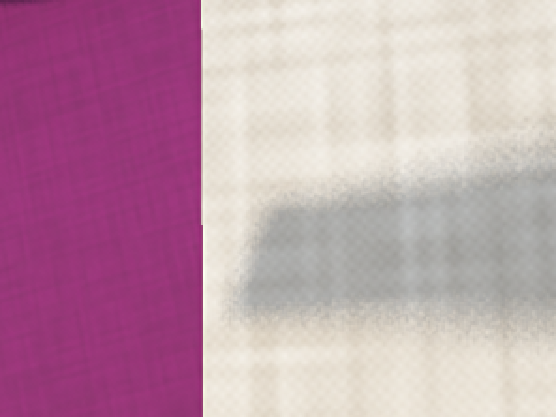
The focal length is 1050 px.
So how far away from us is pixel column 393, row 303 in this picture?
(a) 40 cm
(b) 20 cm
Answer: b
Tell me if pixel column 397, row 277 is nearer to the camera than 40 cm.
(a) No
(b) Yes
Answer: b
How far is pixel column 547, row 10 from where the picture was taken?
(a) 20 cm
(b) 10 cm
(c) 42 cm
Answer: a
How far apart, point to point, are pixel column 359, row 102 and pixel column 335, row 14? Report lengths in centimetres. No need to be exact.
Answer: 2 cm
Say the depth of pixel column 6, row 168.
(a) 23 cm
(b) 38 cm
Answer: a
